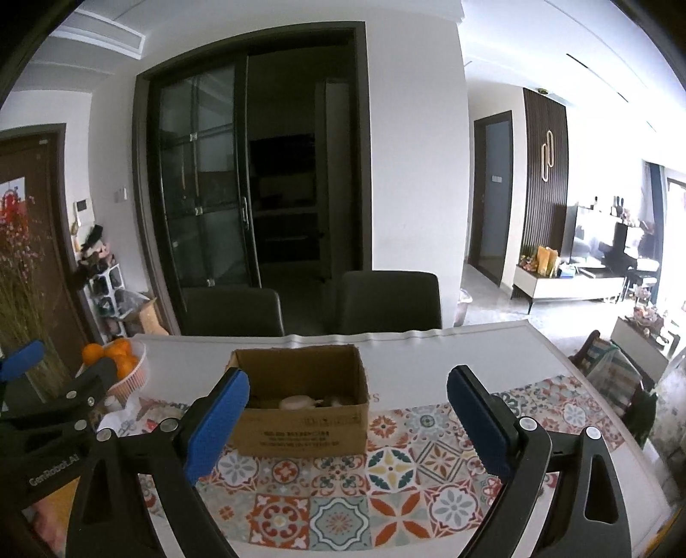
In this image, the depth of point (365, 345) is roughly 2.4 feet.
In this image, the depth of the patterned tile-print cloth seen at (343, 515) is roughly 1.0 feet.
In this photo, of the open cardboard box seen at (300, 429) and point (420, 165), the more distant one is point (420, 165).
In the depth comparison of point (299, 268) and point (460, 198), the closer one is point (460, 198).
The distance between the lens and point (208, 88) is 3.6 feet.
